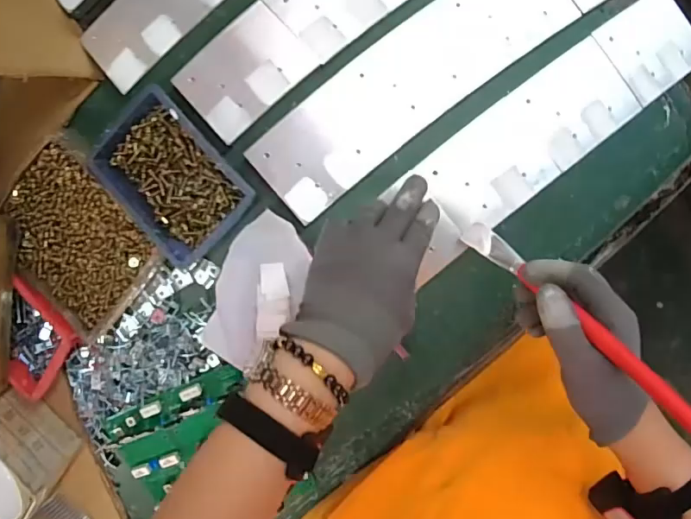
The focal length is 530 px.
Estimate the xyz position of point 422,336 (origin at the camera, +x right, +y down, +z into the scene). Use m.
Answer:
(0.074, 0.074, 0.502)

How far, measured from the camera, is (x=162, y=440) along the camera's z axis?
1.674 feet

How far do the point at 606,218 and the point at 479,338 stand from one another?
0.173 metres

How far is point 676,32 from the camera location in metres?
0.406

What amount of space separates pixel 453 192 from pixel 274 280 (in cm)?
18.0

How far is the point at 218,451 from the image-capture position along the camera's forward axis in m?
0.329

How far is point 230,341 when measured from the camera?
0.444 meters

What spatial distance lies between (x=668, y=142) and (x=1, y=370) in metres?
0.702

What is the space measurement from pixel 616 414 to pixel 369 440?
263 millimetres

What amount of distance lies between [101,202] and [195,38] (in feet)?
0.566

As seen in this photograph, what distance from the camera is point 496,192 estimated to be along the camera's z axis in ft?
1.471

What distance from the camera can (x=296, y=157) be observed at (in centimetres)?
45.3

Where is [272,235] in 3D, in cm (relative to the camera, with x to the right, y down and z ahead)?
(-6.7, -2.2, 48.5)

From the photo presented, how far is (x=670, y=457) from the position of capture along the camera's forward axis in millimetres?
317

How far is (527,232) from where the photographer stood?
0.464 meters

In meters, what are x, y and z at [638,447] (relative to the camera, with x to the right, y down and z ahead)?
(0.214, 0.134, 0.329)

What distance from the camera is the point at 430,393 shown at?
1.659 ft
